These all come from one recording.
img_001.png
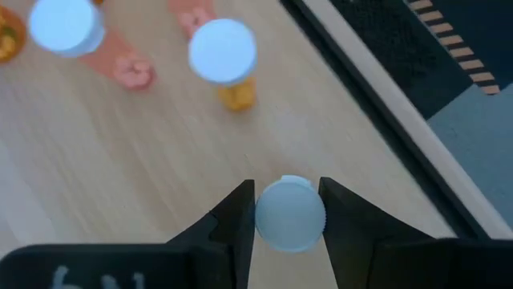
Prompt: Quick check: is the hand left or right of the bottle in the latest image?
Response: Right.

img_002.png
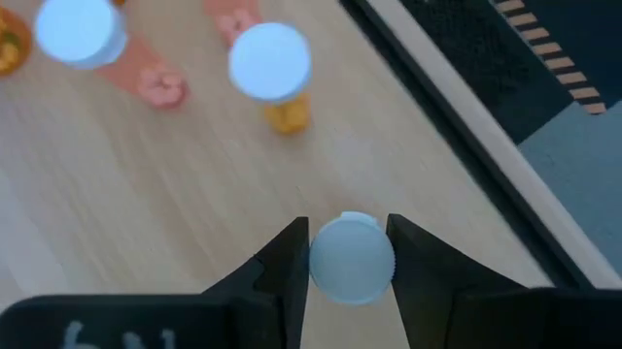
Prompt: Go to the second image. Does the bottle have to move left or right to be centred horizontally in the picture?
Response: Right.

